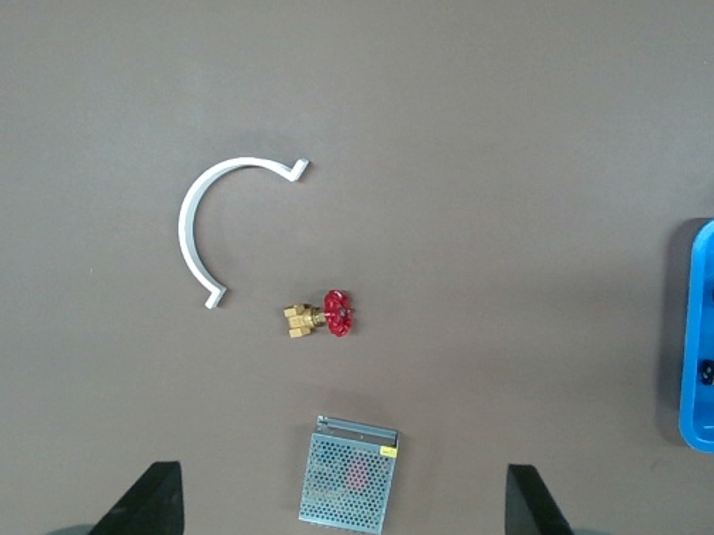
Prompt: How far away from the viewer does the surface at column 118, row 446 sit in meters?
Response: 0.682 m

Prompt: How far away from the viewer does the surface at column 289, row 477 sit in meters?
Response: 0.666 m

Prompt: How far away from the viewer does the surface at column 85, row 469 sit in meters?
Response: 0.689 m

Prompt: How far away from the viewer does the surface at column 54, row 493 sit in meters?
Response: 0.696 m

